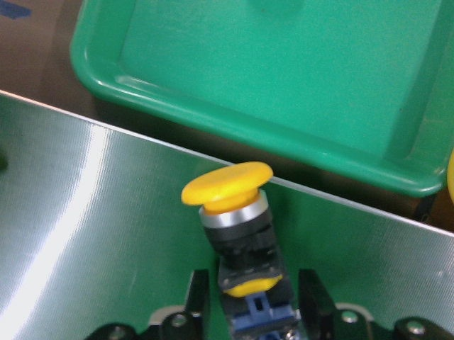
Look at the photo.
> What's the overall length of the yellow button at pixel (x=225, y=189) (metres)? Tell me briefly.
Approximately 0.038 m.
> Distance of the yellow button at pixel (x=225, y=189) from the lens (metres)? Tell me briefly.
About 0.127 m.
